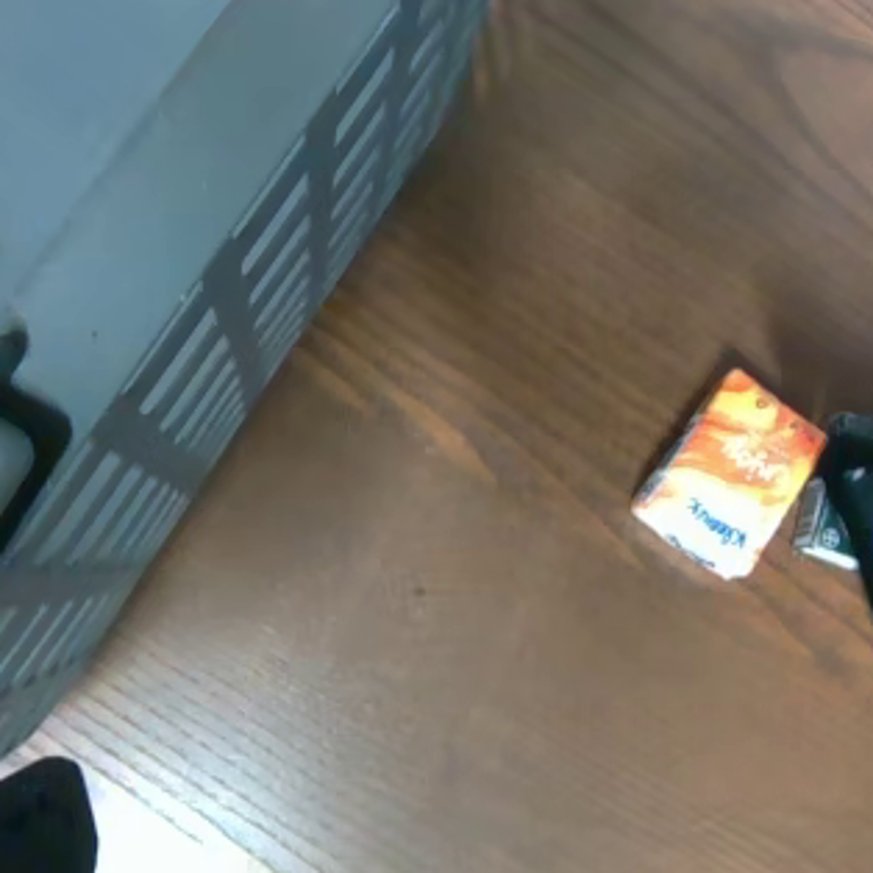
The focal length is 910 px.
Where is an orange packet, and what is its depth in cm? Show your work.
Location: (715, 501)
Endpoints: (682, 548), (784, 406)
Size in the image = √((784 - 682)² + (548 - 406)²) = 175 px
Real size ≈ 7.4 cm
Distance from the camera = focal length · real size / size in the image = 910 · 7.4 / 175 = 38.5 cm
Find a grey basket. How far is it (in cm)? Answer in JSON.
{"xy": [257, 143], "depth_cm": 18.1}
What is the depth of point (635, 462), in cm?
39.7
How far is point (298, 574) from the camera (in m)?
0.367
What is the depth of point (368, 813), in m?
0.360
